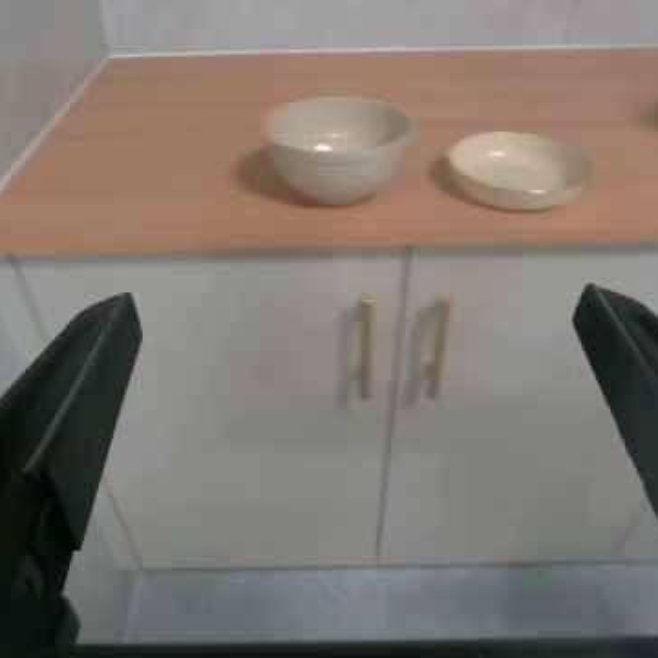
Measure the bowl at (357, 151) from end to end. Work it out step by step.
Actual span ≈ 12.6 cm
Edge pixels: (269, 151), (408, 151)
Span in pixels = 408 − 269 = 139 px
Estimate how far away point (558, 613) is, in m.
1.037
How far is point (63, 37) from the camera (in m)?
0.766
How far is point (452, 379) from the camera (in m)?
0.709
